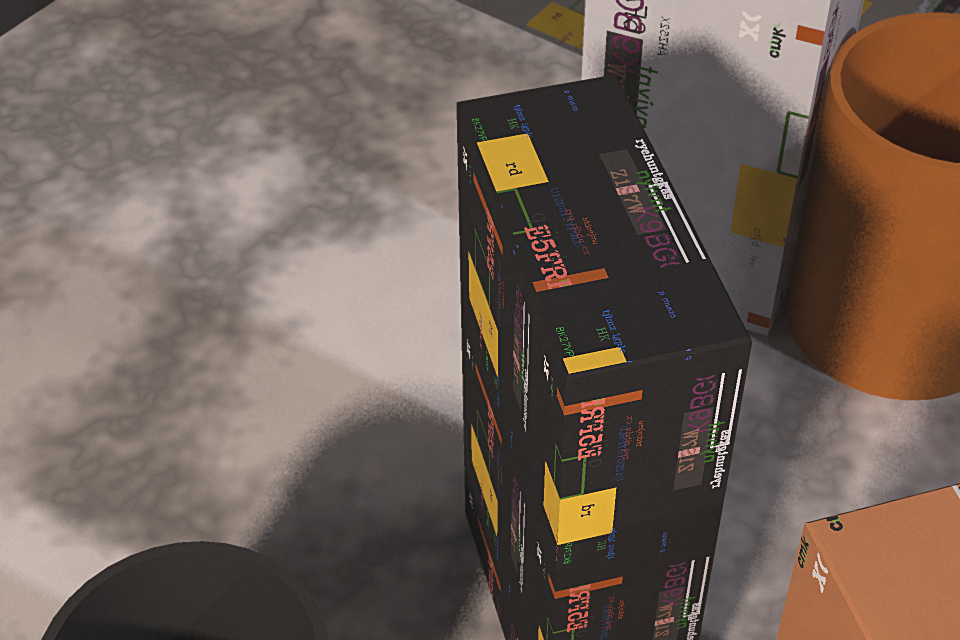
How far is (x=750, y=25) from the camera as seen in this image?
0.464 m

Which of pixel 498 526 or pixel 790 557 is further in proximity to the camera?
pixel 790 557

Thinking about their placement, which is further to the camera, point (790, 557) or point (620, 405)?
point (790, 557)

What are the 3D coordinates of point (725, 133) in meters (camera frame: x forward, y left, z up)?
(0.495, -0.076, 0.058)

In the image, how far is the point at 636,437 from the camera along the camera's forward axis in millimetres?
340

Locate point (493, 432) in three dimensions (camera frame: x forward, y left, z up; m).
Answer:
(0.418, -0.004, -0.029)

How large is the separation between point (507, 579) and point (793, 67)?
0.557 ft

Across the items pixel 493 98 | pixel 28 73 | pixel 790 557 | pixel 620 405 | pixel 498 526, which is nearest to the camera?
pixel 620 405

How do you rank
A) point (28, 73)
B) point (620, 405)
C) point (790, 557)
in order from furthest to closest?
point (28, 73) → point (790, 557) → point (620, 405)

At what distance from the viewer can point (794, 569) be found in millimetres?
334

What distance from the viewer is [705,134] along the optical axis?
1.636 feet

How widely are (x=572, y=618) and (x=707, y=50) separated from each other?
0.182 m

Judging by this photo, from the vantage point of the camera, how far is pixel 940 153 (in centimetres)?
54.3

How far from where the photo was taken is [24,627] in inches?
18.65

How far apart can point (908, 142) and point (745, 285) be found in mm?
74

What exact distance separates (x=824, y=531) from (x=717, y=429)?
0.036 m

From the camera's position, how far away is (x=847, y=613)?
310mm

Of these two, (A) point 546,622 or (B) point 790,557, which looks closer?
(A) point 546,622

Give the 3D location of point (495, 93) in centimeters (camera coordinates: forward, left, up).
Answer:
(64.0, -0.6, 9.0)

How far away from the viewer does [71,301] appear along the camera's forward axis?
564mm

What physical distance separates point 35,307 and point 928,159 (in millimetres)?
305

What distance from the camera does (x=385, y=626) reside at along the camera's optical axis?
0.473 m

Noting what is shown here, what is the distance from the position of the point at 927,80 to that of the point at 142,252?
0.279m
